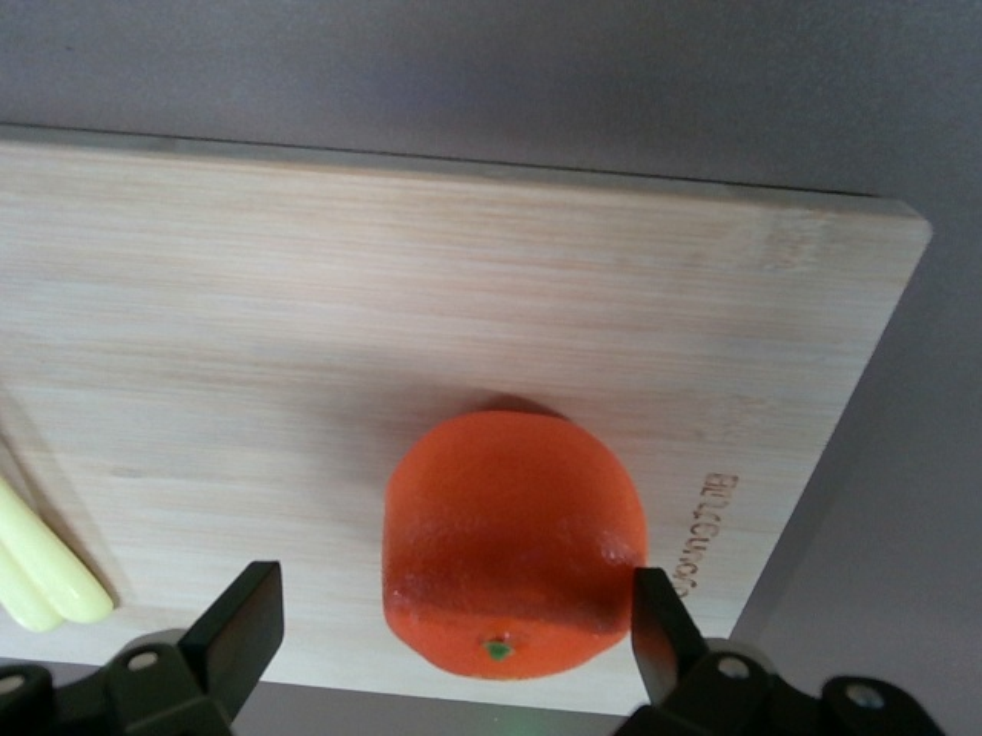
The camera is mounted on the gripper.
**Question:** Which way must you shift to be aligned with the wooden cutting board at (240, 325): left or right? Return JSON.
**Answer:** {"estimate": "left"}

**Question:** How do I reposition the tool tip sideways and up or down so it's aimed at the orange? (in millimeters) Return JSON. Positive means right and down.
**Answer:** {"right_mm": 15, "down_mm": -27}

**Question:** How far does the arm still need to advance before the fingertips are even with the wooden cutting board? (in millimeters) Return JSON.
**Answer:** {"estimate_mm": 7}

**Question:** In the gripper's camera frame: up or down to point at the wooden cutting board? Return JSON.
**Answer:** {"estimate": "up"}

